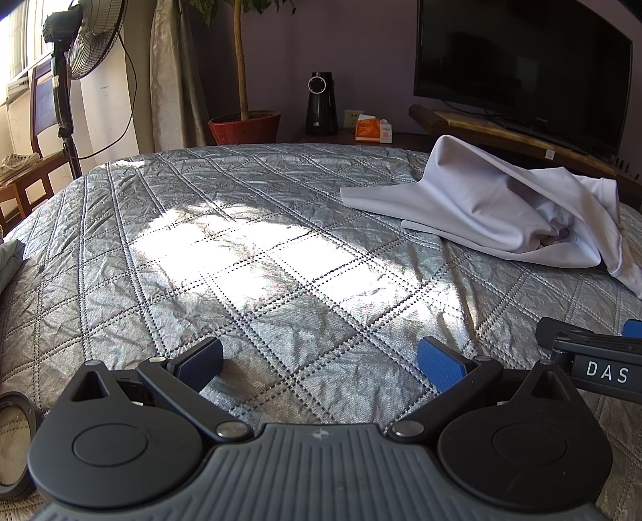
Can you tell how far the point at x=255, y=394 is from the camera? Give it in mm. Judging by eye, the point at x=255, y=394 is 130 mm from the camera.
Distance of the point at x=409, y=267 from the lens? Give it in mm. The camera's distance to the point at x=409, y=267 comes out to 205 mm.
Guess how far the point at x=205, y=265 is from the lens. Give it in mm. The point at x=205, y=265 is at a depth of 206 mm.
